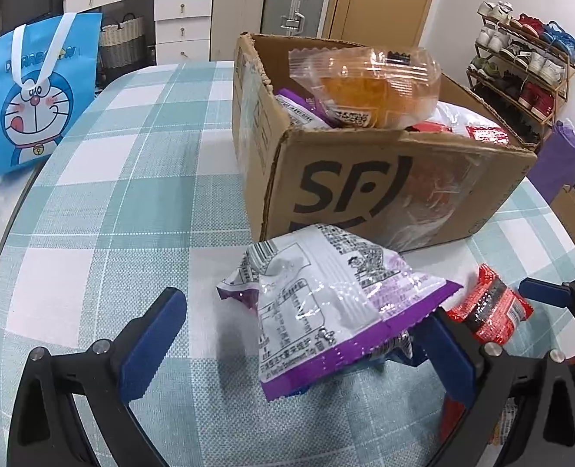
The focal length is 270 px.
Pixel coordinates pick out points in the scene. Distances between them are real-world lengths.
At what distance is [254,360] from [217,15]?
2.344 m

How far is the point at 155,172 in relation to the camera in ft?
0.844

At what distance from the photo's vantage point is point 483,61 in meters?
1.363

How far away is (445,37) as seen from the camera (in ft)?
6.890

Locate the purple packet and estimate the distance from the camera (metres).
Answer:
(331, 301), 0.097 metres

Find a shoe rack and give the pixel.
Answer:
[527,58]

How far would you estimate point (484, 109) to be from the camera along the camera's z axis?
0.202 meters

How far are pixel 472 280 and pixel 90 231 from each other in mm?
371

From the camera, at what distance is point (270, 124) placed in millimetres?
119

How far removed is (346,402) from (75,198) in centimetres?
30.9

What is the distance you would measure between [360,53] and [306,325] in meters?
0.112

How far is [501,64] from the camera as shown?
1.261 metres

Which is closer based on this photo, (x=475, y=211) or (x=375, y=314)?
(x=375, y=314)

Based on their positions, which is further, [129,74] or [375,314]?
[129,74]

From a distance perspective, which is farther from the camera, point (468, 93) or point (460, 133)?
point (468, 93)

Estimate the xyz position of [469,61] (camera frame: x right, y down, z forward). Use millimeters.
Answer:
(1905, -1767, 1871)

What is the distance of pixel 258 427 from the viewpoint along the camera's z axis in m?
0.133

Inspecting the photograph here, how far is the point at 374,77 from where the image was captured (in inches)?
3.54

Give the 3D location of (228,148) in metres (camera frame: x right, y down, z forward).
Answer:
(-0.069, -0.099, 0.296)
